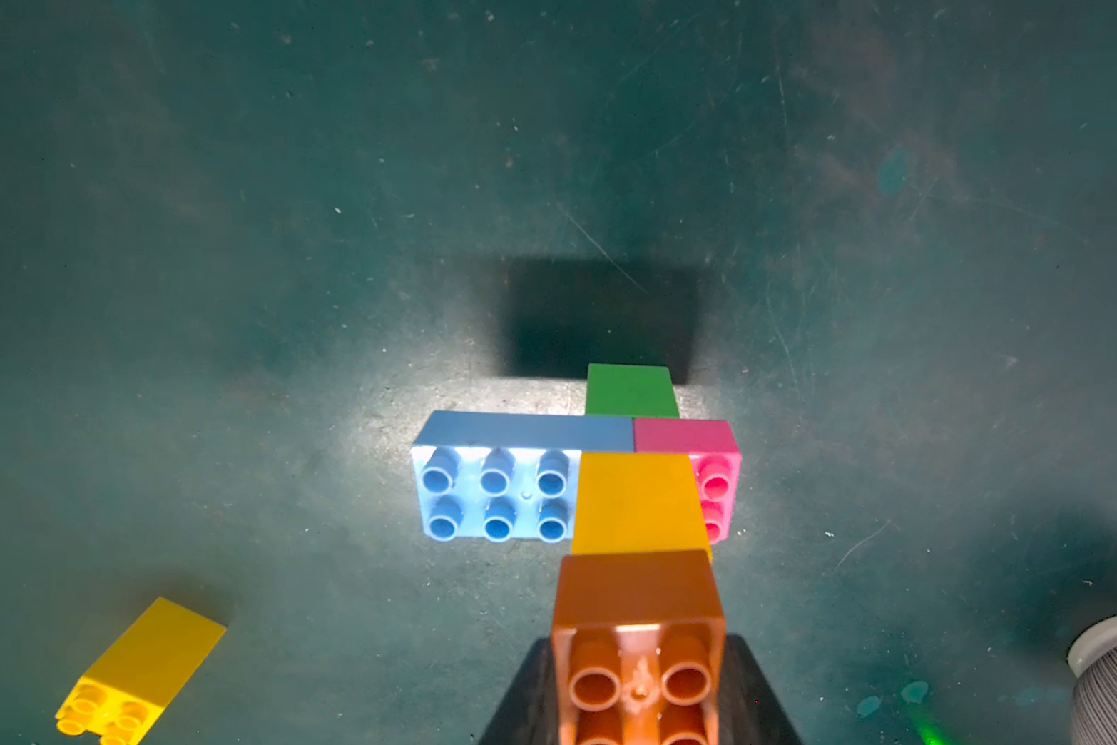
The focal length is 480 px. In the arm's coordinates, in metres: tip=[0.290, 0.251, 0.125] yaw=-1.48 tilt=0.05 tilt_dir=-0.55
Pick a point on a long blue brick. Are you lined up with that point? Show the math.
Long blue brick: pixel (498, 466)
Going straight down, the gripper lands at: (625, 670)
Gap right in the image ≈ -0.035 m
Gap up in the image ≈ 0.013 m
Image right, in the arm's axes = (cos(yaw), sin(yaw)) = (cos(-1.48), sin(-1.48)) = (0.091, -0.996)
Image up, in the arm's axes = (-sin(yaw), cos(yaw)) = (0.996, 0.091)
Move = gap right · image right + gap up · image up = -0.035 · (0.091, -0.996) + 0.013 · (0.996, 0.091) = (0.010, 0.036) m
Goal = tip + move = (0.290, 0.251) + (0.010, 0.036) = (0.300, 0.287) m
Length of the move = √(0.010² + 0.036²) = 0.037 m
Lined up (within 0.02 m)? 0.037 ≥ 0.02, so no
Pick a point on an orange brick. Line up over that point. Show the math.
Orange brick: pixel (636, 609)
Going straight down, the gripper lands at: (625, 670)
Gap right in the image ≈ 0.001 m
Gap up in the image ≈ 0.016 m
Image right, in the arm's axes = (cos(yaw), sin(yaw)) = (cos(-1.48), sin(-1.48)) = (0.091, -0.996)
Image up, in the arm's axes = (-sin(yaw), cos(yaw)) = (0.996, 0.091)
Move = gap right · image right + gap up · image up = 0.001 · (0.091, -0.996) + 0.016 · (0.996, 0.091) = (0.016, 0.000) m
Goal = tip + move = (0.290, 0.251) + (0.016, 0.000) = (0.306, 0.251) m
Length of the move = √(0.016² + 0.000²) = 0.016 m
Lined up before the move (within 0.02 m)? 0.016 < 0.02, so yes
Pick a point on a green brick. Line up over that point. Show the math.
Green brick: pixel (626, 392)
Going straight down, the gripper lands at: (625, 670)
Gap right in the image ≈ 0.003 m
Gap up in the image ≈ 0.019 m
Image right, in the arm's axes = (cos(yaw), sin(yaw)) = (cos(-1.48), sin(-1.48)) = (0.091, -0.996)
Image up, in the arm's axes = (-sin(yaw), cos(yaw)) = (0.996, 0.091)
Move = gap right · image right + gap up · image up = 0.003 · (0.091, -0.996) + 0.019 · (0.996, 0.091) = (0.019, -0.001) m
Goal = tip + move = (0.290, 0.251) + (0.019, -0.001) = (0.309, 0.250) m
Length of the move = √(0.019² + (-0.001)²) = 0.019 m
Lined up before the move (within 0.02 m)? 0.019 < 0.02, so yes
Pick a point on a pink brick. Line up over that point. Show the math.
Pink brick: pixel (702, 439)
Going straight down, the gripper lands at: (625, 670)
Gap right in the image ≈ 0.024 m
Gap up in the image ≈ 0.017 m
Image right, in the arm's axes = (cos(yaw), sin(yaw)) = (cos(-1.48), sin(-1.48)) = (0.091, -0.996)
Image up, in the arm's axes = (-sin(yaw), cos(yaw)) = (0.996, 0.091)
Move = gap right · image right + gap up · image up = 0.024 · (0.091, -0.996) + 0.017 · (0.996, 0.091) = (0.019, -0.022) m
Goal = tip + move = (0.290, 0.251) + (0.019, -0.022) = (0.309, 0.229) m
Length of the move = √(0.019² + (-0.022)²) = 0.029 m
Lined up before the move (within 0.02 m)? 0.029 ≥ 0.02, so no
